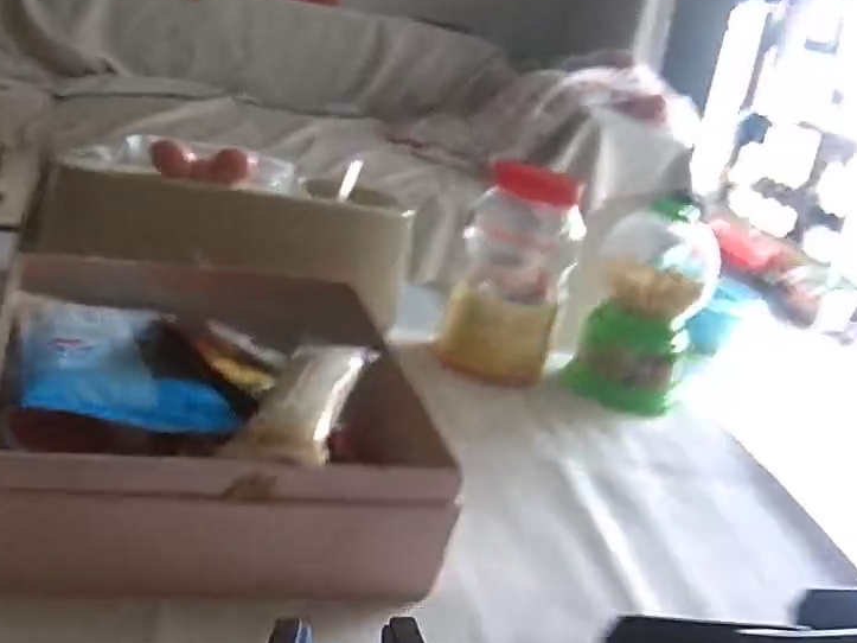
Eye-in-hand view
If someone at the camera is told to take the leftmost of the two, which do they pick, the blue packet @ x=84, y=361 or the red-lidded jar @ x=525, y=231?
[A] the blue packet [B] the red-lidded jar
A

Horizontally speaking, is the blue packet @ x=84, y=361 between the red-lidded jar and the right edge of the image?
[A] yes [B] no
B

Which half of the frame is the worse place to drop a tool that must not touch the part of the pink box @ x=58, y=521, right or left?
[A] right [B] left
B

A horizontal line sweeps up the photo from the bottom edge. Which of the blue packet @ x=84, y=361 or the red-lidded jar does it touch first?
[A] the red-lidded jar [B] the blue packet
B

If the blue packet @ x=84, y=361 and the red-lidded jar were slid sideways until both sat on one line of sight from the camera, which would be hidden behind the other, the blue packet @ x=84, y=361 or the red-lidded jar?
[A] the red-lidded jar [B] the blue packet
A

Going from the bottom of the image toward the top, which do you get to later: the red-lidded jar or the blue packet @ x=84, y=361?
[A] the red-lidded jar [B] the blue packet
A

